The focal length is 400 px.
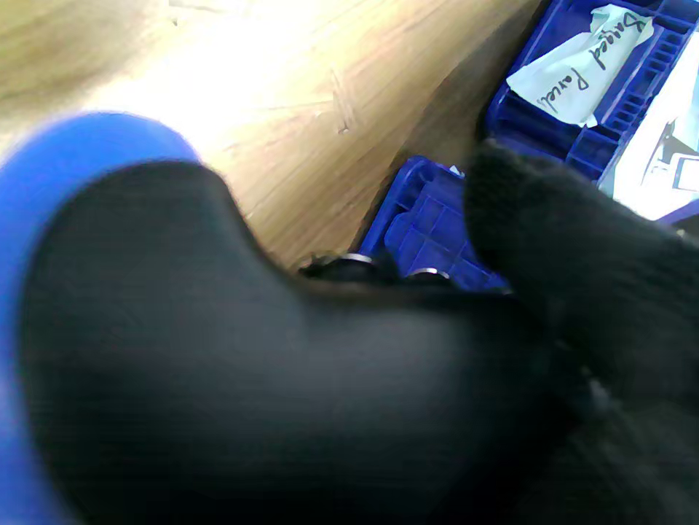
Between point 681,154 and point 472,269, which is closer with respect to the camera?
point 472,269

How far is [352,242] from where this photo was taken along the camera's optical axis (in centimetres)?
35.7

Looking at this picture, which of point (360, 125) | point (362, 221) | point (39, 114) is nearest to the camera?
point (39, 114)

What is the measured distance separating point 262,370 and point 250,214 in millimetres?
192

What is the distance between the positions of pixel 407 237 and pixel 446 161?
15.0 centimetres

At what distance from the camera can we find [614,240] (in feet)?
0.186

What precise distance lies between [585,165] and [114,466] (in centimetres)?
42.1

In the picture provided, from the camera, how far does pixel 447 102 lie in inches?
13.84

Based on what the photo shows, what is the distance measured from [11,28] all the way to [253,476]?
14.2cm

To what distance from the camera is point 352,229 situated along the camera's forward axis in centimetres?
34.2

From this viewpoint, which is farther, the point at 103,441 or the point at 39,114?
the point at 39,114

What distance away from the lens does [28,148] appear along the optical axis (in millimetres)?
137

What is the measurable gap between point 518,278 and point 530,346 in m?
0.013

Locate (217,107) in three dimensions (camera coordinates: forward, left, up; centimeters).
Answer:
(18.2, 5.8, 6.9)

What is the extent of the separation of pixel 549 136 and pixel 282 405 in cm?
42.0

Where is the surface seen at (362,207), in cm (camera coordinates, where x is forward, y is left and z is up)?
(33.4, -1.3, 4.6)

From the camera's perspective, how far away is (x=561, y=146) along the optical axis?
0.379 meters

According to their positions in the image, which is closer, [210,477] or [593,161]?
[210,477]

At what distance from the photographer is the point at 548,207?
6.5 centimetres

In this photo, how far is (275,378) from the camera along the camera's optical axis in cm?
5.3

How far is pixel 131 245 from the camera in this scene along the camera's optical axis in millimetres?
58

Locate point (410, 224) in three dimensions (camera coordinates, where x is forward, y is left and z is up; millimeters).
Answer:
(316, -50, 30)

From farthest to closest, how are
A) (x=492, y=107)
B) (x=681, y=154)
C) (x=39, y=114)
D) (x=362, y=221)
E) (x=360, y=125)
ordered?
(x=681, y=154) → (x=492, y=107) → (x=362, y=221) → (x=360, y=125) → (x=39, y=114)
